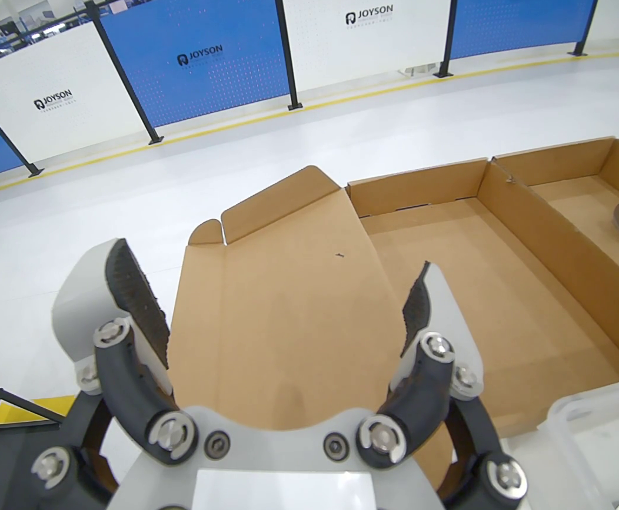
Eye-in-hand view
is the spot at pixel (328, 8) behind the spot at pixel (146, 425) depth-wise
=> yes
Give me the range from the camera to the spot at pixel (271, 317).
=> 1.0 feet
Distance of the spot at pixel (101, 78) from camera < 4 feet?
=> no
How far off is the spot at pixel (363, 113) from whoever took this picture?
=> 7.7 feet
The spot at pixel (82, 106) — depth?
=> 7.4 feet
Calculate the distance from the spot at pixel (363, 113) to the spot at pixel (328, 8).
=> 2.9 feet
